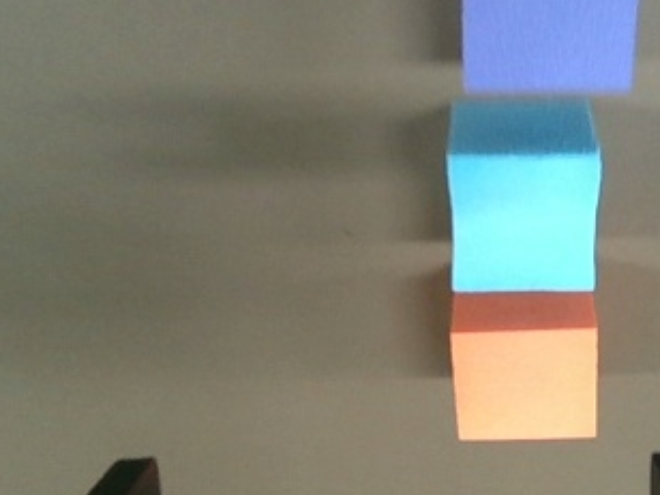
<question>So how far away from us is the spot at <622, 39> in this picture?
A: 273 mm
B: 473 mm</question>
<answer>A</answer>
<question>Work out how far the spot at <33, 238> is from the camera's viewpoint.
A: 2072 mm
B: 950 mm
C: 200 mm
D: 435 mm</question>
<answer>D</answer>
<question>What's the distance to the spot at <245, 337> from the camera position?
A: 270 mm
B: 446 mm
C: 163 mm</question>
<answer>B</answer>
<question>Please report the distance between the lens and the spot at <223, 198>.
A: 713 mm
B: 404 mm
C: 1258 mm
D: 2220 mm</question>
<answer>B</answer>
